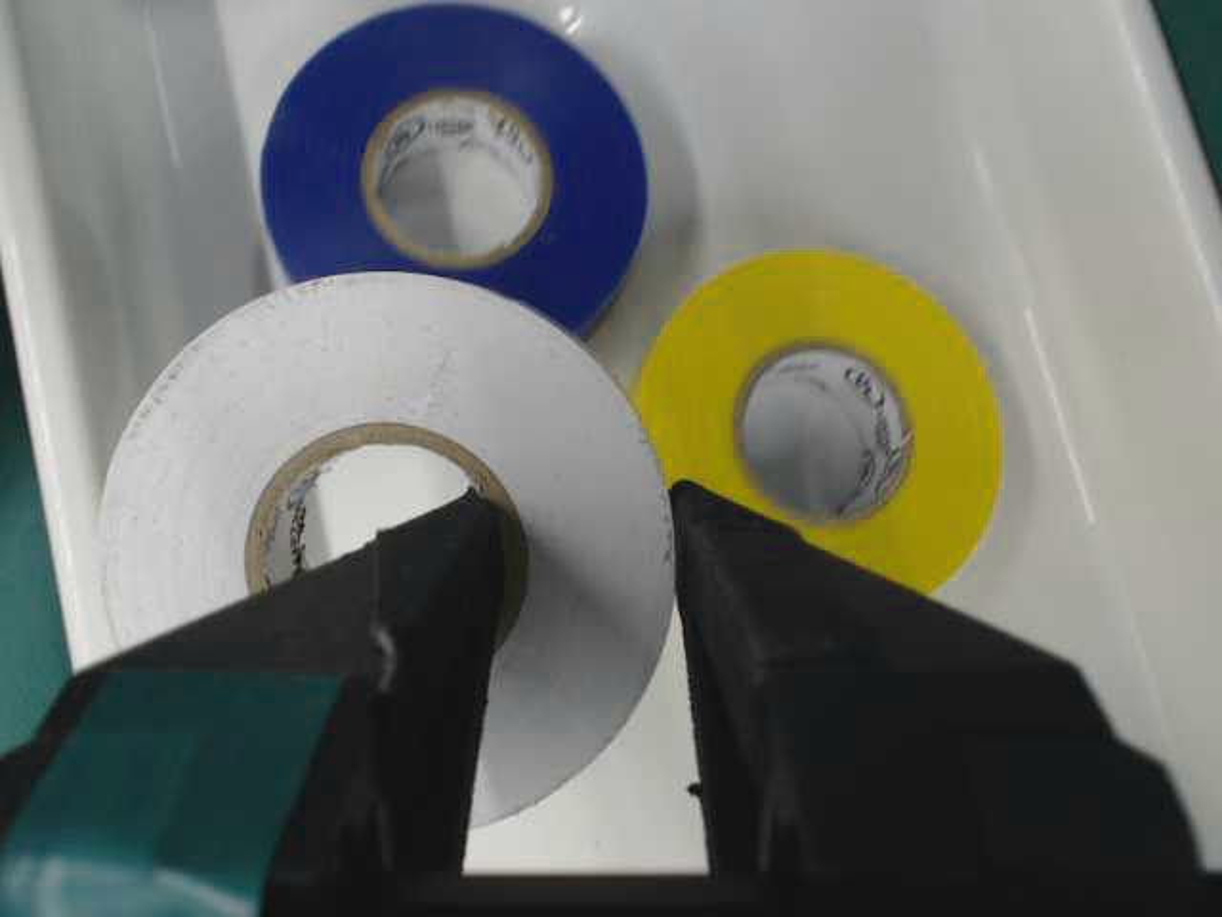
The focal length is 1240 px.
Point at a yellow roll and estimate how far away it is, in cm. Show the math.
Location: (783, 304)
Edge pixels: (667, 327), (1001, 472)
Apparent size = √((1001 − 667)² + (472 − 327)²) = 364 px
True size ≈ 7.1 cm
Depth = focal length × true size / apparent size = 1240 × 7.1 / 364 = 24.2 cm
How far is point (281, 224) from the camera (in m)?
0.23
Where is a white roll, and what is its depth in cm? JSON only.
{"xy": [434, 354], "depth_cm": 13.9}
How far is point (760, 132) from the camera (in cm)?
27.3
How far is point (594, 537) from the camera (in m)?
0.14
